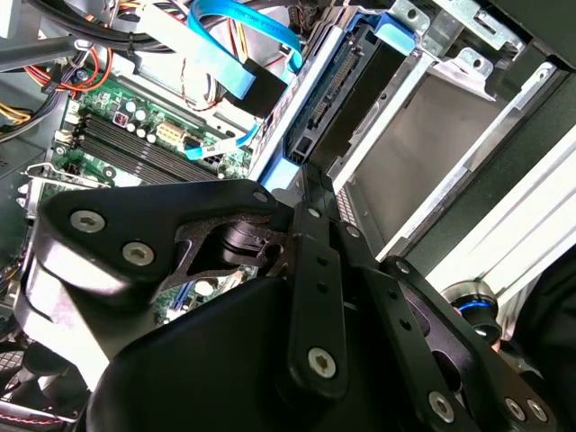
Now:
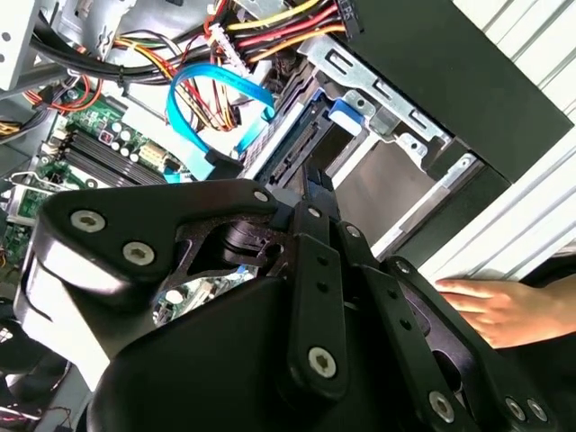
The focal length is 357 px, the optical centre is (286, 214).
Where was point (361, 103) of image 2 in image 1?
[412, 14]
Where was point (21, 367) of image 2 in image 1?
[52, 369]
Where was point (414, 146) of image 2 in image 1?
[477, 63]
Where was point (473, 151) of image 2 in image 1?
[555, 56]
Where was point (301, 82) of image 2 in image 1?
[330, 21]
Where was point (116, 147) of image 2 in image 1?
[132, 128]
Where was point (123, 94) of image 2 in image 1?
[135, 72]
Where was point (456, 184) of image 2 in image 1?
[532, 103]
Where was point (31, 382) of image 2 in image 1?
[65, 384]
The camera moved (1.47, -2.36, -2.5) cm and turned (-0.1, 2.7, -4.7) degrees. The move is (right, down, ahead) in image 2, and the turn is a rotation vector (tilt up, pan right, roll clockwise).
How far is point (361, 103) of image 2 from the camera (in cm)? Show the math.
In image 1: (412, 14)
Lens distortion: small
With the camera's turn undone = (412, 14) rotated by (0.1, -2.7, 4.7) degrees = (409, 27)
Disparity in y = 27 - 103 = -76 px
Pixels from centre = 27 - 214 = -187 px
Depth = (focal length * move down - pixels from centre * move ahead) / disparity = (357 * (-2.36) - (-187) * (-2.5)) / (-76) = (-842.52 - 467.5) / (-76) = -1310.02 / (-76) = 17.2 cm
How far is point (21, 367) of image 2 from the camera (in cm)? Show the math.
In image 1: (52, 369)
Lens distortion: small
With the camera's turn undone = (52, 369) rotated by (0.1, -2.7, 4.7) degrees = (15, 352)
Disparity in y = 352 - 367 = -15 px
Pixels from centre = 352 - 214 = 138 px
Depth = (focal length * move down - pixels from centre * move ahead) / disparity = (357 * (-2.36) - 138 * (-2.5)) / (-15) = (-842.52 - (-345)) / (-15) = -497.52 / (-15) = 33.2 cm
